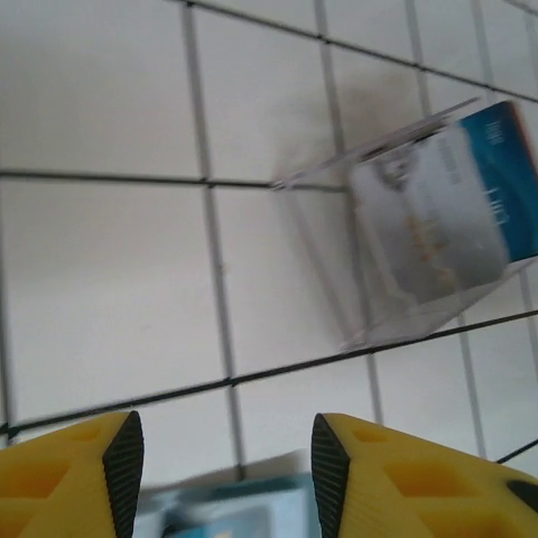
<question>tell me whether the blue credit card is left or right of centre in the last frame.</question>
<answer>right</answer>
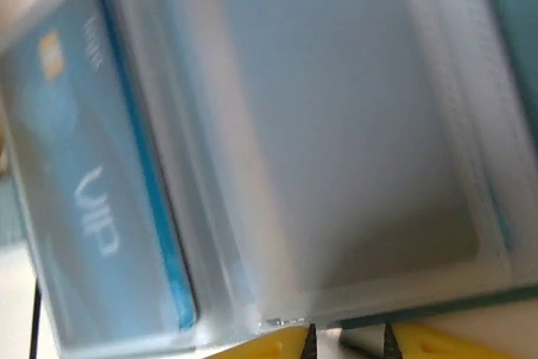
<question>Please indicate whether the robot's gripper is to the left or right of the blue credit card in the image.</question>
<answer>right</answer>
